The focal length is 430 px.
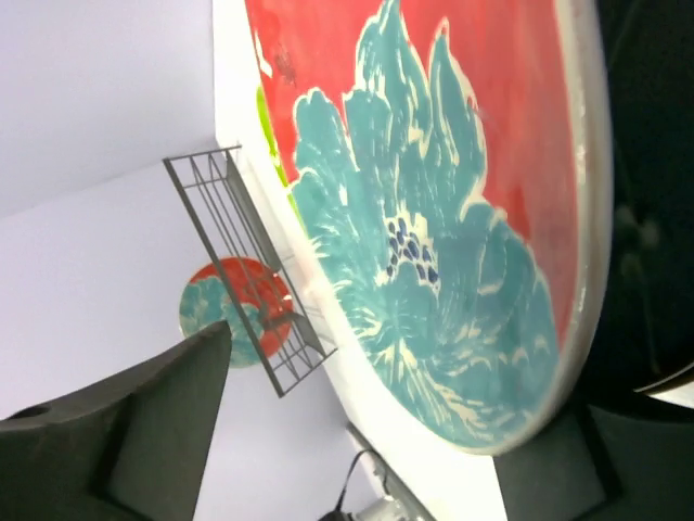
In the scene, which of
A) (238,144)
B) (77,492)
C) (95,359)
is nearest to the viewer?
(77,492)

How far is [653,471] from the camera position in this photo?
0.058m

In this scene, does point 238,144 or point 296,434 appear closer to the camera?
point 238,144

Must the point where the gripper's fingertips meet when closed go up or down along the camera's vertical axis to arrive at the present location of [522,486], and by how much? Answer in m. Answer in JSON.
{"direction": "down", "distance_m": 0.030}

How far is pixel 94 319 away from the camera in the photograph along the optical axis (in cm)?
87.5

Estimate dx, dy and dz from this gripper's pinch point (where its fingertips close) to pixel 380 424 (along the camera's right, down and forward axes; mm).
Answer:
(45, 226, 507)

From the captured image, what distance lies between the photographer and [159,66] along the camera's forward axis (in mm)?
529

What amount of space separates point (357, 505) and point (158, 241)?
783 mm

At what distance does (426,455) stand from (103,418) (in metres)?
0.454

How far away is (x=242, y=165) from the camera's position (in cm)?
72.9

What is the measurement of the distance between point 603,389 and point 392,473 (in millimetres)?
749

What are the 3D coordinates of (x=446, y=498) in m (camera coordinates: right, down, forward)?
(0.105, 0.264, 0.474)

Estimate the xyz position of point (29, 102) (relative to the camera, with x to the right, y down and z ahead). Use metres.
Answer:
(-0.374, -0.186, 0.489)

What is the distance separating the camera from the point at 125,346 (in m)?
0.893

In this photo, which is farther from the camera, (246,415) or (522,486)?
(246,415)

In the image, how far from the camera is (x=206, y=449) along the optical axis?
12.3cm

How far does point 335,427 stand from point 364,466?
112 mm

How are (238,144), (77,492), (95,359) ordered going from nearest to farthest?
1. (77,492)
2. (238,144)
3. (95,359)

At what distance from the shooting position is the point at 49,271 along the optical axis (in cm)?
85.0

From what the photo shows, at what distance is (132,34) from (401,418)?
0.514 meters

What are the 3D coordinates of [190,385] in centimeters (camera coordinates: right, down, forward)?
(-4.2, 3.2, 11.0)

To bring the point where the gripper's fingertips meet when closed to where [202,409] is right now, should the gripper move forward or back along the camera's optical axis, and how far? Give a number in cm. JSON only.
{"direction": "back", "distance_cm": 2.9}

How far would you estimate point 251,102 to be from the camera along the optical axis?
0.481 metres

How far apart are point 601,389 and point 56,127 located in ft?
2.282

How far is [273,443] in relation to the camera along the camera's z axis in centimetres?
98.6

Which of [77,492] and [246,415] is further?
[246,415]

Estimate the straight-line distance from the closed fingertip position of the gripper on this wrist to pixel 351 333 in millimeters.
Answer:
407
